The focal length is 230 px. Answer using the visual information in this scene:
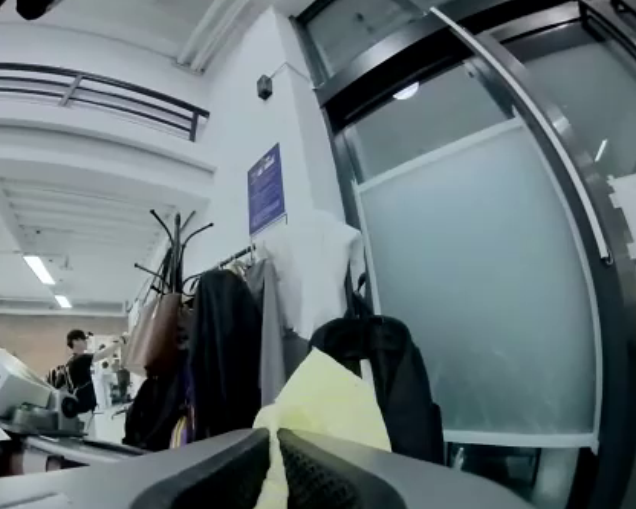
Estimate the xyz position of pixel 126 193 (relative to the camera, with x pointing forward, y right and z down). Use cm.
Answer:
(153.3, -150.4, -59.2)

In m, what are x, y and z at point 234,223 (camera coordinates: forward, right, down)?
(1.422, -0.514, -0.207)

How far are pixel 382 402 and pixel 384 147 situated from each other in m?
1.294

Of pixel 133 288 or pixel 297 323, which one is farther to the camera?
pixel 133 288

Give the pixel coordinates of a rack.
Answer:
[239,254]

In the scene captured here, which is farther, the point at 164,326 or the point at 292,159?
the point at 292,159

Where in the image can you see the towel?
(335, 393)

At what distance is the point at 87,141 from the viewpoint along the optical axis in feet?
3.986

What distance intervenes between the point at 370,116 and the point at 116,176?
5.817 ft

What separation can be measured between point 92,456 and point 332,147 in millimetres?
1519

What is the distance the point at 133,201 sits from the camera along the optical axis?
1941mm

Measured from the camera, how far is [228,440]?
0.069 meters

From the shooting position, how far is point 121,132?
1.357 metres

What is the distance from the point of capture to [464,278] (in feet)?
2.935

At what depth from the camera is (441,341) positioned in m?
0.881

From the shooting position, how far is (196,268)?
5.716ft

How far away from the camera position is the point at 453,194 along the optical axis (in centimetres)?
100.0

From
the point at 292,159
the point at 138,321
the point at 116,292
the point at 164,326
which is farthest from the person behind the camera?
the point at 116,292

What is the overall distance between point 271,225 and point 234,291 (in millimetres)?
426
